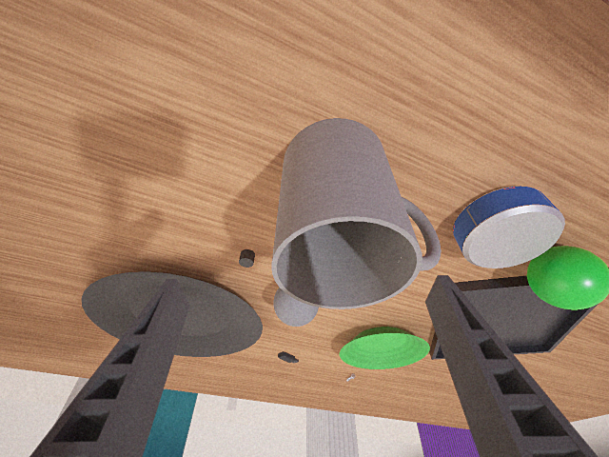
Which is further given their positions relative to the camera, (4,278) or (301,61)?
(4,278)

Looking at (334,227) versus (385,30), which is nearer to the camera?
(385,30)

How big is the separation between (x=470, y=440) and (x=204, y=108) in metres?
1.716

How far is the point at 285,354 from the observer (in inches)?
20.74

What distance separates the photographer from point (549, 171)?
25.3 cm

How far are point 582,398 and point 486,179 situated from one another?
83.2cm

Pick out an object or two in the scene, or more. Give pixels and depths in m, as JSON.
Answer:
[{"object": "plate", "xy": [205, 322], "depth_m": 0.446}, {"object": "can", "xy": [507, 227], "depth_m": 0.253}, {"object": "cap", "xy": [246, 258], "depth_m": 0.321}, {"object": "tray", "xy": [518, 315], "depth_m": 0.424}, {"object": "ball", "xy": [292, 309], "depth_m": 0.328}, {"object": "mug", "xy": [346, 252], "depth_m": 0.235}]

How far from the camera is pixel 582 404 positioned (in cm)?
74.4

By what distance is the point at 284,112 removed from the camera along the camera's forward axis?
219mm

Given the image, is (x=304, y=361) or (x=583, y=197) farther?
(x=304, y=361)

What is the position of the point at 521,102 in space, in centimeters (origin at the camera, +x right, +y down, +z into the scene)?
(16.0, -9.3, 21.2)

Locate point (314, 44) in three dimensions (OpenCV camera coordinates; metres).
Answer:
(0.007, -0.120, 0.187)

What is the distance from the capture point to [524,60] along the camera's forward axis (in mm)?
193

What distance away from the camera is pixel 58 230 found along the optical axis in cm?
31.2

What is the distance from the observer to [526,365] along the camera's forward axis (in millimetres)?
564

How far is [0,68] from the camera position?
0.199 m

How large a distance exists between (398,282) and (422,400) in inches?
28.38

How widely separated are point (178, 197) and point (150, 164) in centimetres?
3.9
